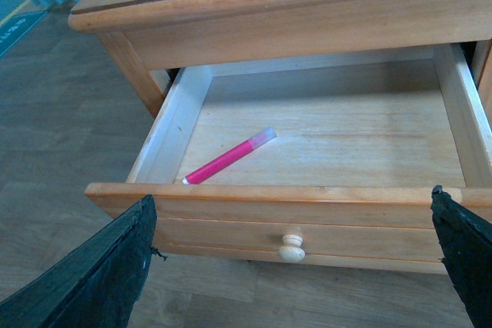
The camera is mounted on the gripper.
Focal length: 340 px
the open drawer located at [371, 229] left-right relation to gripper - Right
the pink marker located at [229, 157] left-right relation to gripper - Left
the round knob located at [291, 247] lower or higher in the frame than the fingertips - Lower
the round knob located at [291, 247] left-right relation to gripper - Right
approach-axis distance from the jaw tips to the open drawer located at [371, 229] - 11.7cm
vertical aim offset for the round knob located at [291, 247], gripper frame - Down: 16.3cm
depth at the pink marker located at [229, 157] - 42.2cm
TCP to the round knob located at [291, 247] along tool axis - 12.3cm
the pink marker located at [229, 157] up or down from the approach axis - Down
